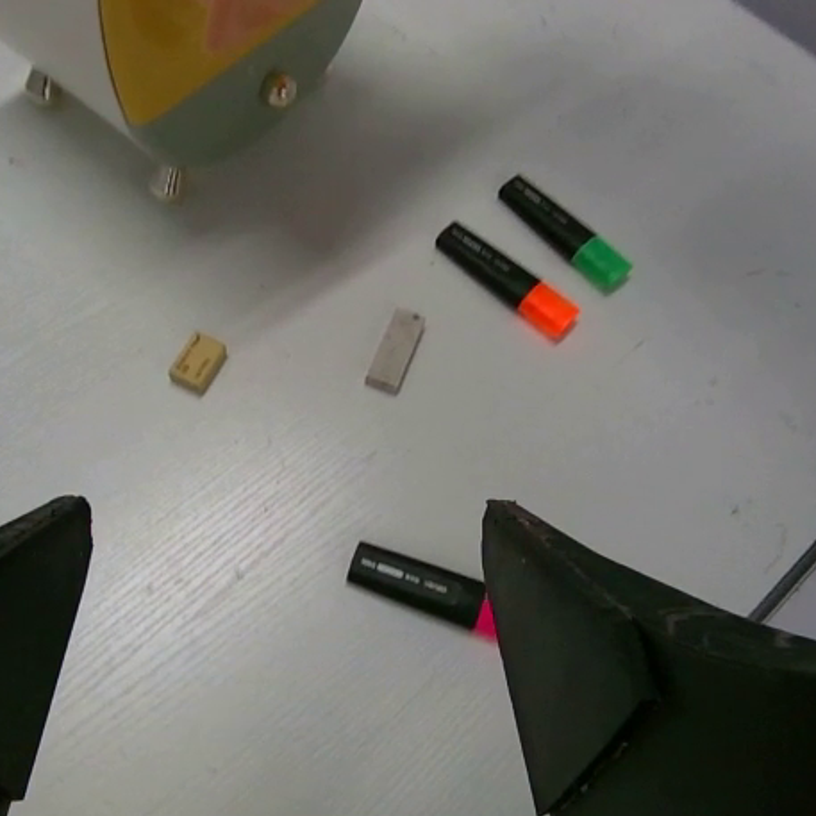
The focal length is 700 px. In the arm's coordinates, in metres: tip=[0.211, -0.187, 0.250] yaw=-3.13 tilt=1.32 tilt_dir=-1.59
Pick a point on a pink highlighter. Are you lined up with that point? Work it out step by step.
Pink highlighter: pixel (450, 597)
Spot straight below the gripper: (254, 657)
Error right in the picture ≈ 0.102 m
Error up in the picture ≈ 0.031 m
Picture right, in the arm's axes = (cos(yaw), sin(yaw)) = (cos(-3.13), sin(-3.13)) = (-1.000, -0.012)
Picture up, in the arm's axes = (-sin(yaw), cos(yaw)) = (0.012, -1.000)
Move = error right · picture right + error up · picture up = 0.102 · (-1.000, -0.012) + 0.031 · (0.012, -1.000) = (-0.102, -0.032) m
New position = tip + move = (0.211, -0.187) + (-0.102, -0.032) = (0.109, -0.219) m
Distance to move = √((-0.102)² + (-0.032)²) = 0.107 m
Lined up (within 0.02 m)? 0.107 ≥ 0.02, so no
